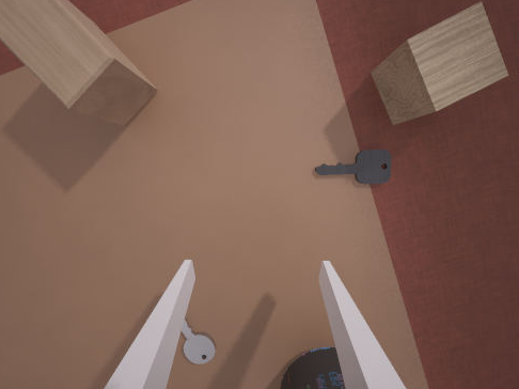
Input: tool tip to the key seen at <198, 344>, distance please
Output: approx 9.2 centimeters
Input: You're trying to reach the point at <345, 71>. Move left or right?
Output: I'm going with right.
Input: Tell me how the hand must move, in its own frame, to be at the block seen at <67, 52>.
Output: Travel 8.9 centimeters left, 10.6 centimeters up and 3.6 centimeters forward.
